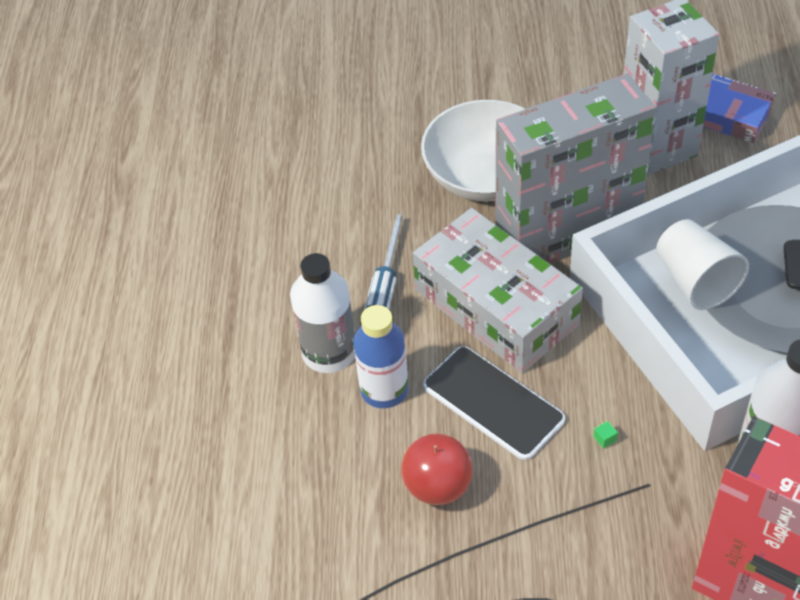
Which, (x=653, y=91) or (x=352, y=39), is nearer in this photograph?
(x=653, y=91)

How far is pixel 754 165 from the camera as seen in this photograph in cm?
146.3

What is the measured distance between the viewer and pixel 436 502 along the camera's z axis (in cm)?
127.4

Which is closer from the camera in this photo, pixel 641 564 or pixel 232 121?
pixel 641 564

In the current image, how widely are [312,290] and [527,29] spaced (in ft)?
1.979

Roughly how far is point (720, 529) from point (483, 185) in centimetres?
57.6

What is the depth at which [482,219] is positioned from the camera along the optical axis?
1.447m

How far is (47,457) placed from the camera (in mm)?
1364

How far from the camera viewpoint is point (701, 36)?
4.682ft

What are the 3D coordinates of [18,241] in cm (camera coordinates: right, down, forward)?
(-45.4, -7.0, 155.4)

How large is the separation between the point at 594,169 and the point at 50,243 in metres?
0.646

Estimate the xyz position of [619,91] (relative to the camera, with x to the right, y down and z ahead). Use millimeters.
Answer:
(231, -220, 1375)

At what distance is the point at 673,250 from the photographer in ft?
4.581

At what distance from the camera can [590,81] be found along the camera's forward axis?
1.670m

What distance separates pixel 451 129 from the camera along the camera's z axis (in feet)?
5.217

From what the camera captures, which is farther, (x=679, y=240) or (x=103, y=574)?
(x=679, y=240)

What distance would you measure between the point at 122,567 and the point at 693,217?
730 millimetres
